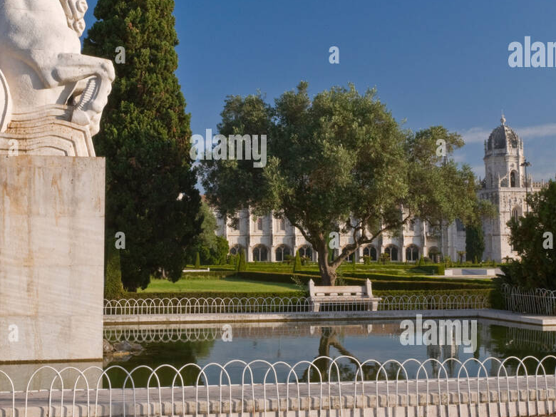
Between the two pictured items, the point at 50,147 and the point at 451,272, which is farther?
the point at 451,272

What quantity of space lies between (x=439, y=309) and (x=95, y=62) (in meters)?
9.82

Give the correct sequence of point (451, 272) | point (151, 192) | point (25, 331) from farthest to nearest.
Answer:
point (451, 272) → point (151, 192) → point (25, 331)

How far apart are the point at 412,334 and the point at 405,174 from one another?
8978 mm

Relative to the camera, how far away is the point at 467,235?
70.3m

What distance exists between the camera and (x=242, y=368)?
321 inches

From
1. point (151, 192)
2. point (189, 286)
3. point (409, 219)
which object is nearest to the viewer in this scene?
point (151, 192)

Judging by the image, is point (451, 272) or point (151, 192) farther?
point (451, 272)

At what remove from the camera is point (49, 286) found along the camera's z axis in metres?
7.96

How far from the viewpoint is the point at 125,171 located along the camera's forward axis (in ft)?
55.7

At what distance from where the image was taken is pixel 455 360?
8625 millimetres

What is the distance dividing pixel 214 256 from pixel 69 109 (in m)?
44.5

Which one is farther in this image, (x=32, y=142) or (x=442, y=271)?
(x=442, y=271)

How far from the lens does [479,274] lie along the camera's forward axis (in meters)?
44.4

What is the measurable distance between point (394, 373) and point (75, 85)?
511cm

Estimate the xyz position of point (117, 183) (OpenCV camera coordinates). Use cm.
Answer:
(-387, -60, 1718)

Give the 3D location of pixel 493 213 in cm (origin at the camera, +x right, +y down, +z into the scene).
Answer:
(788, 17, 2700)

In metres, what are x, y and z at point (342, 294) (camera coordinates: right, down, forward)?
(1.41, 1.89, 16.06)

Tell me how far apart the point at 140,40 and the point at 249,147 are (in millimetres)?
4450

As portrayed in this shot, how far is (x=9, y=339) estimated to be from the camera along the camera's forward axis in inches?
307

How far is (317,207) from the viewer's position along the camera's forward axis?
1940 cm

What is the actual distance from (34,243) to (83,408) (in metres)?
3.11

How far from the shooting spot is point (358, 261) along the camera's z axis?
6936cm
